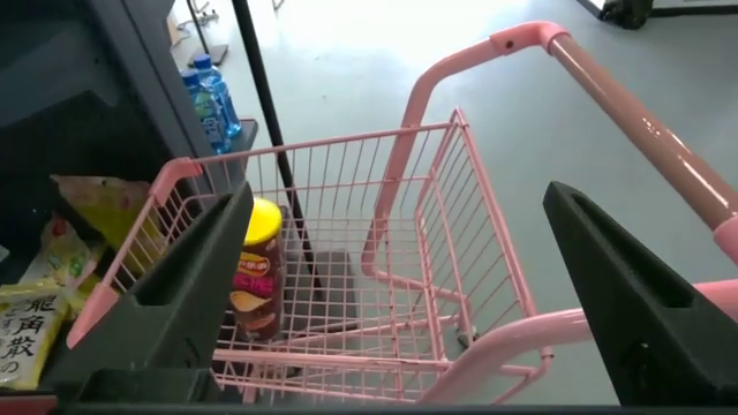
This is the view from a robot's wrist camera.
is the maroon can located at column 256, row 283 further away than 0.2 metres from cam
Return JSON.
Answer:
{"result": true}
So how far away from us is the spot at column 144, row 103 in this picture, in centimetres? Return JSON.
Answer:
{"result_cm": 46.1}
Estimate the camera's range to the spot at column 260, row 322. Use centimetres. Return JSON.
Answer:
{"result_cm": 41.0}
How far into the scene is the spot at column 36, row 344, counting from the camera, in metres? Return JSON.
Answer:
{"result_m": 0.514}
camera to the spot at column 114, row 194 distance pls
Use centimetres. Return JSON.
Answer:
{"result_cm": 50.8}
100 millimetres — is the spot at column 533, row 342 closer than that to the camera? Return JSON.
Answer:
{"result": false}
